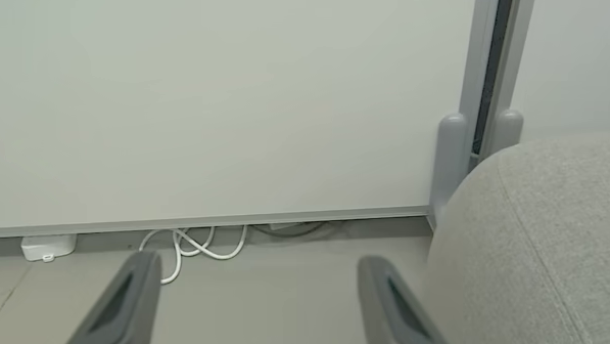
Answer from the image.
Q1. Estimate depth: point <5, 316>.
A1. around 762 millimeters

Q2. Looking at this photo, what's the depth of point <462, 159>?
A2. around 806 millimeters

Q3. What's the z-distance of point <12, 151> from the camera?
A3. around 773 millimeters

